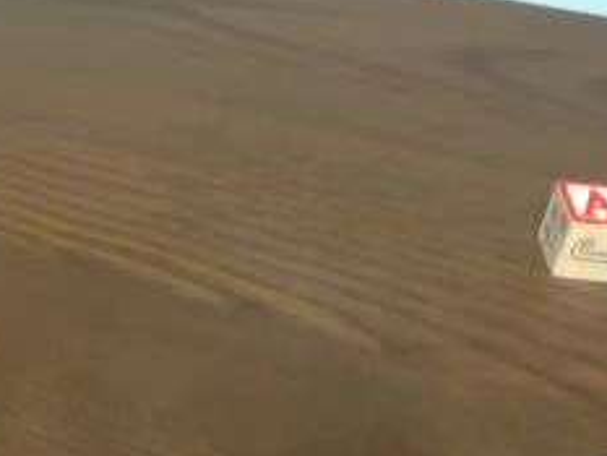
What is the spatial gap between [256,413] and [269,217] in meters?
0.111

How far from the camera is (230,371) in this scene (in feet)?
1.029

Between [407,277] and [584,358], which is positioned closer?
[584,358]

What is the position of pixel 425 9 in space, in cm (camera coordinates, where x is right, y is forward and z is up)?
(7.9, 57.9, 14.6)

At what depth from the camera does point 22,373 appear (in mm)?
299

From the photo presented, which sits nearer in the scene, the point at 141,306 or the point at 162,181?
the point at 141,306

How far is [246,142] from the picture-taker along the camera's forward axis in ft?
1.416

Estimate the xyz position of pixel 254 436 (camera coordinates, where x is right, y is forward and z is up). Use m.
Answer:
(-0.018, 0.293, -0.071)

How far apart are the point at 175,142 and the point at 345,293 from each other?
5.05 inches

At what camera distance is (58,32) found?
1.646 ft

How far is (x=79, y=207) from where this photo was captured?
37.5cm

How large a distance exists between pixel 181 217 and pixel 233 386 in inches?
3.88

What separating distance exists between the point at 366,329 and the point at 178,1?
11.90 inches

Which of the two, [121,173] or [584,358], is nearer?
[584,358]

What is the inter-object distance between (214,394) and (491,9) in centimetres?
38.5

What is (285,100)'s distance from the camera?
0.468 meters

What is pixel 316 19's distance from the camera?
54.8 cm

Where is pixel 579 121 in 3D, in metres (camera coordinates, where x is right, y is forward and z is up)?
(0.147, 0.484, 0.058)

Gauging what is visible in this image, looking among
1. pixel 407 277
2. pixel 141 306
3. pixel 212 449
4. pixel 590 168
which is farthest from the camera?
pixel 590 168

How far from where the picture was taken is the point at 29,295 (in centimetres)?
32.9

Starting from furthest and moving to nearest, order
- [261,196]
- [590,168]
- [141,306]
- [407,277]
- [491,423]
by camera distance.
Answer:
[590,168], [261,196], [407,277], [141,306], [491,423]

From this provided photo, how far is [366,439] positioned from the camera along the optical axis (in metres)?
0.299

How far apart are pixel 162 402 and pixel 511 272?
164mm
